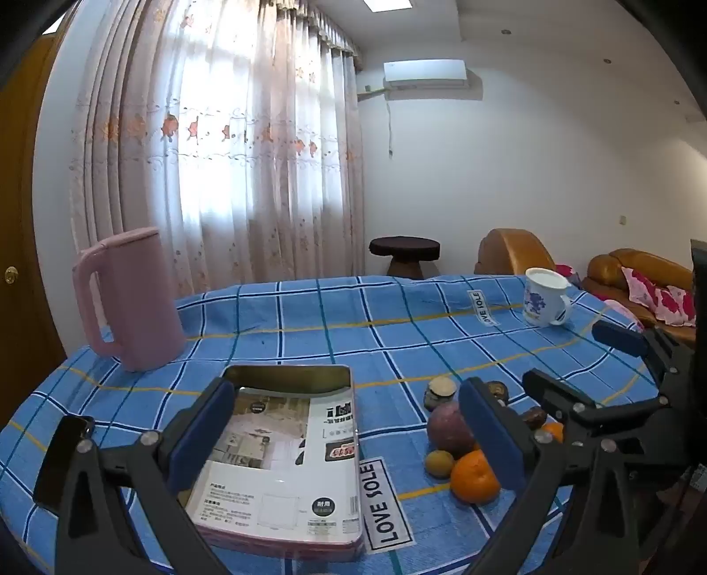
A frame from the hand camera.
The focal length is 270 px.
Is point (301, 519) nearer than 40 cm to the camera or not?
yes
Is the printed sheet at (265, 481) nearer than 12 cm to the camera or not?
no
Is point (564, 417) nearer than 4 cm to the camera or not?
no
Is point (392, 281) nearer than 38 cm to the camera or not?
no
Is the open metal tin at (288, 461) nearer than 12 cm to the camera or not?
no
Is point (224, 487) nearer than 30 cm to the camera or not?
yes
